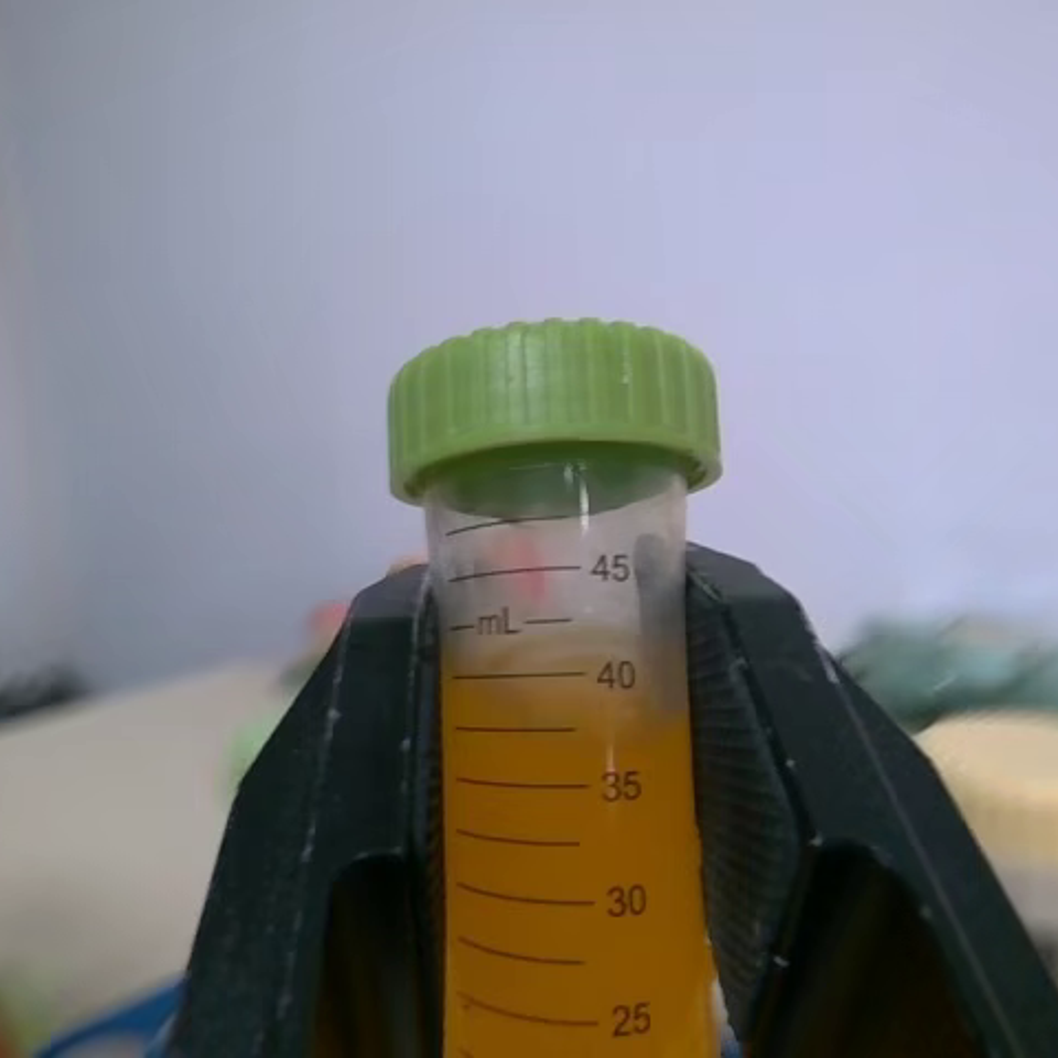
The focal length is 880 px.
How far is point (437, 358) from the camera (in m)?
0.08
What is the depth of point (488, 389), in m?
0.08
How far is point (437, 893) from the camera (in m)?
0.07
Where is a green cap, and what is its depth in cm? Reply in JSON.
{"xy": [554, 380], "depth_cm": 7.8}
